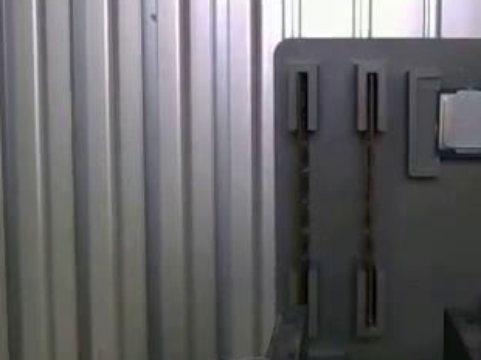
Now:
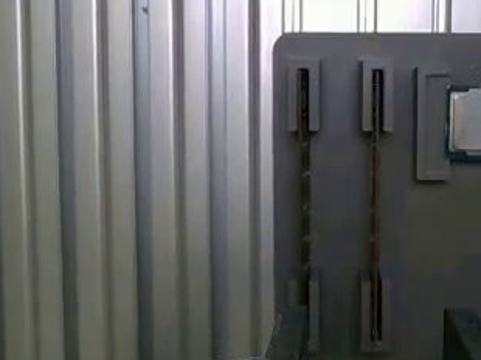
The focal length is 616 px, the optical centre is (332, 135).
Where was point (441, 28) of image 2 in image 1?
[431, 33]
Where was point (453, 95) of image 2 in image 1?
[443, 96]
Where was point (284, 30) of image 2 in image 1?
[284, 36]
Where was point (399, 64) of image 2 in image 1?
[392, 67]
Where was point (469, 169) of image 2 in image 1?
[458, 166]
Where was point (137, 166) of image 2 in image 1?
[146, 164]
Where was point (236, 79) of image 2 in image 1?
[239, 82]
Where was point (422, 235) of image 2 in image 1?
[414, 227]
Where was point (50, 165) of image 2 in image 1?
[64, 163]
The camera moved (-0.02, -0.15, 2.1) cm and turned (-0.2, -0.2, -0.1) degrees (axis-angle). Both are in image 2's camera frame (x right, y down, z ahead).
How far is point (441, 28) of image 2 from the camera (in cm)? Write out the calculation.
In image 1: (431, 33)
Lens distortion: small
Corrected for the turn = (431, 33) rotated by (0.2, 0.2, 0.1) degrees = (433, 31)
Parallax in x = 433 - 441 = -8 px, too small to triangulate
Depth ≈ 32.0 cm
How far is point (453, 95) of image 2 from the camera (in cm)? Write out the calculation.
In image 1: (443, 96)
Lens distortion: small
Corrected for the turn = (443, 96) rotated by (0.2, 0.2, 0.1) degrees = (445, 94)
Parallax in x = 445 - 453 = -8 px, too small to triangulate
Depth ≈ 30.4 cm
